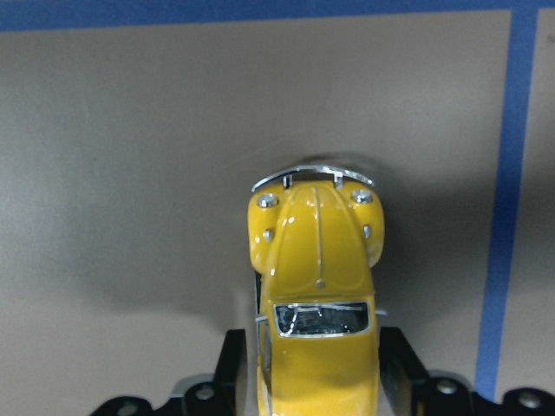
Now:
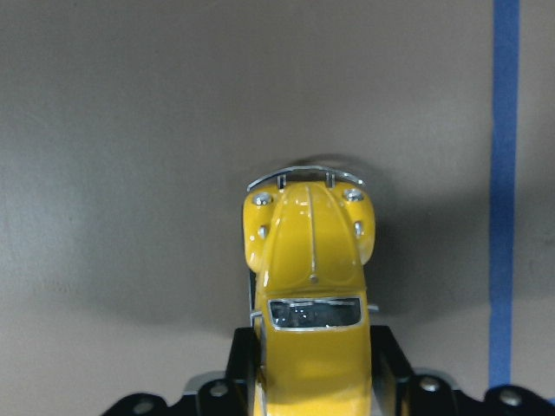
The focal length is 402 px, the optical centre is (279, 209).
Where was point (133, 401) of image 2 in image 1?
on the gripper
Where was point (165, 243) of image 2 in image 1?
[182, 360]
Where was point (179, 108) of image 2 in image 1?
[201, 244]
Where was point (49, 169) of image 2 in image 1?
[74, 294]
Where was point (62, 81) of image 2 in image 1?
[87, 216]
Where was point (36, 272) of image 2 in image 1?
[60, 382]
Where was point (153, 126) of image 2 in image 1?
[174, 259]
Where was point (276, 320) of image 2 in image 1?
moved
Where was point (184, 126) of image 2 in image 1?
[204, 260]
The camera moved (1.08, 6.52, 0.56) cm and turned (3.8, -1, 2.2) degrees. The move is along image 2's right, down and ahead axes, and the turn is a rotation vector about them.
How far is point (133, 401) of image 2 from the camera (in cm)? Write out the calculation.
In image 1: it moves with the camera, so can't triangulate
Depth by eye ≈ 10.5 cm
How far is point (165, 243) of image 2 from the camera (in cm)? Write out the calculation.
In image 1: (182, 360)
Lens distortion: small
With the camera's turn undone = (182, 360) rotated by (-3.8, 1, -2.2) degrees = (193, 394)
Shift in y = 394 - 243 = 151 px
Pixels from centre = 394 - 209 = 185 px
Depth = (focal length * move down - pixels from centre * move ahead) / shift = (402 * 6.52 - 185 * 0.56) / 151 = (2621.04 - 103.6) / 151 = 2517.44 / 151 = 16.7 cm
